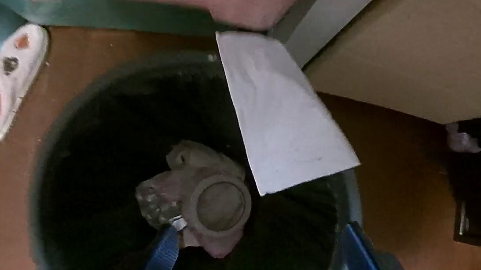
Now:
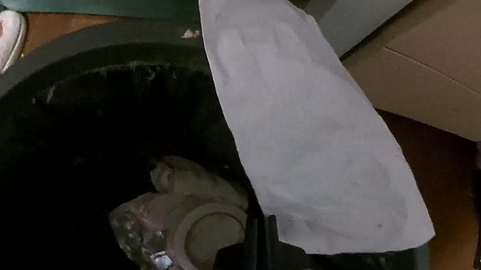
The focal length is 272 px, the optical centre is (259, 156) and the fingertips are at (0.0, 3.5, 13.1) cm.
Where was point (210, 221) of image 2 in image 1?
[217, 189]
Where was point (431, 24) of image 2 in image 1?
[370, 32]
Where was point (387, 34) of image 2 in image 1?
[341, 41]
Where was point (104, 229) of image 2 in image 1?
[131, 201]
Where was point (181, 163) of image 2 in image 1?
[196, 145]
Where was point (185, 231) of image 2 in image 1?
[197, 198]
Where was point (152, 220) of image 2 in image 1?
[168, 193]
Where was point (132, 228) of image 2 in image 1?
[152, 201]
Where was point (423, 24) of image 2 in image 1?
[364, 32]
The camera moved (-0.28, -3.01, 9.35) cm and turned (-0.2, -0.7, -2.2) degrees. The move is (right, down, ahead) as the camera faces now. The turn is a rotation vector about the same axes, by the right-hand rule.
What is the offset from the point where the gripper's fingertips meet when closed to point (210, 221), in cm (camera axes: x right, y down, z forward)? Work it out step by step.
Match in image 1: (217, 189)
Lens distortion: small
Without the rotation = (217, 189) rotated by (0.2, 0.7, 2.2) degrees = (219, 186)
Disparity in y = 186 - 221 = -35 px
Pixels from centre = 186 - 156 = 30 px
Depth = (focal length * move down - pixels from centre * move ahead) / disparity = (272 * (-3.01) - 30 * 9.35) / (-35) = (-818.72 - 280.5) / (-35) = -1099.22 / (-35) = 31.4 cm
Right of the camera: about -5.9 cm
Down from the camera: about 7.7 cm
From the fingertips = (right, down, depth) - fingertips = (-5.9, 7.7, 31.4) - (0.0, 3.5, 13.1) = (-5.9, 4.2, 18.3) cm
Between the fingers? no
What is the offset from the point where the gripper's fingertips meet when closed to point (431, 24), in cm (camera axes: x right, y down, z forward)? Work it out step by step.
Match in image 1: (370, 32)
Lens distortion: too large to triangulate
Depth: about 15.5 cm
Right of the camera: about 12.8 cm
Down from the camera: about -9.9 cm
From the fingertips = (right, down, depth) - fingertips = (12.8, -9.9, 15.5) - (0.0, 3.5, 13.1) = (12.8, -13.4, 2.4) cm
Between the fingers? no
